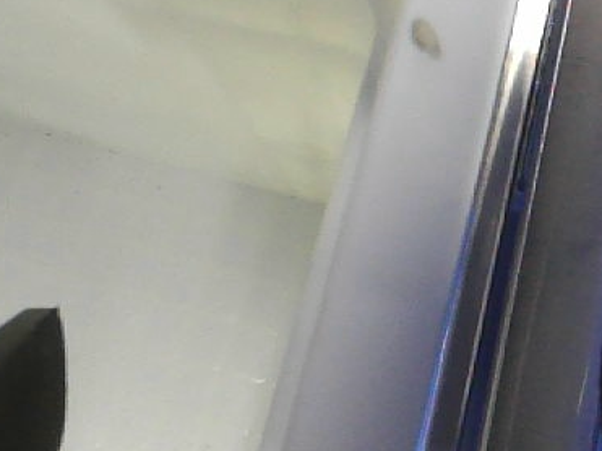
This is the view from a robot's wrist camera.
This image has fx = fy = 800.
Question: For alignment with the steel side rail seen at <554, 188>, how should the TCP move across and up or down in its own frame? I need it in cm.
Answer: Right 7.7 cm, down 4.5 cm.

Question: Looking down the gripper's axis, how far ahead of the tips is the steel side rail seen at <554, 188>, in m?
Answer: Approximately 0.156 m.

